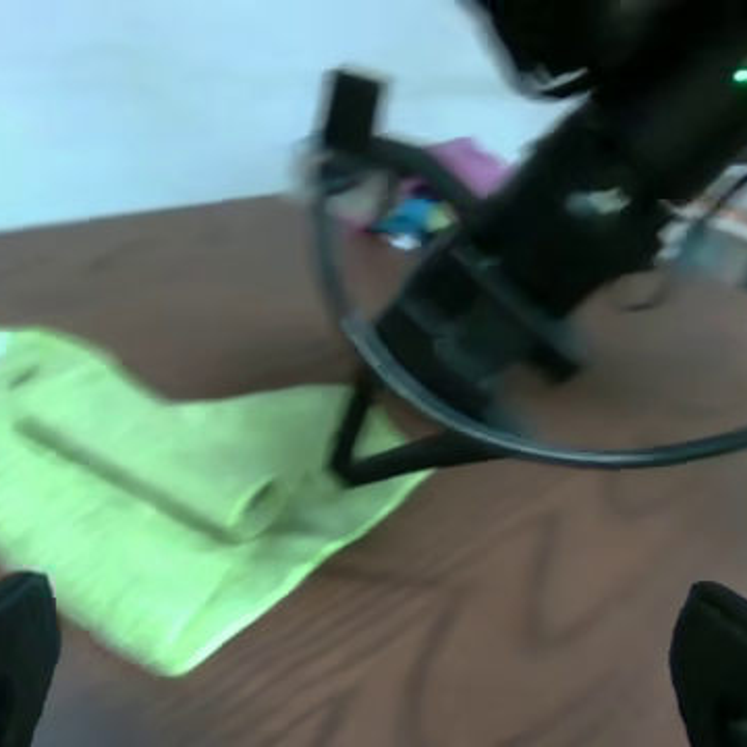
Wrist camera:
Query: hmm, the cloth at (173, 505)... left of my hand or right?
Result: left
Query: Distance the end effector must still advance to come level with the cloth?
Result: 20.9cm
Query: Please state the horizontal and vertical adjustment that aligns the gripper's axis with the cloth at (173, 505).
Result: left by 9.6cm; down by 14.0cm
